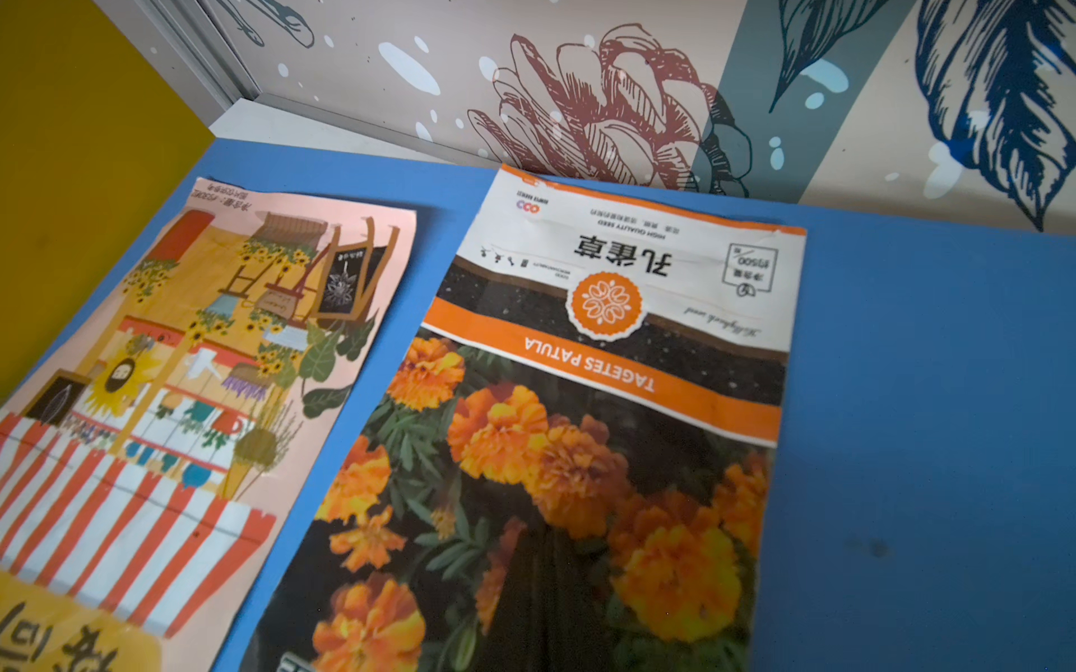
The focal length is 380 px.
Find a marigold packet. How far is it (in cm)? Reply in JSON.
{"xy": [580, 404], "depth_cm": 11.1}
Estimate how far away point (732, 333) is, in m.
0.118
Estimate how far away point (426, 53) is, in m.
0.345
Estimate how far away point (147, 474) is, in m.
0.110
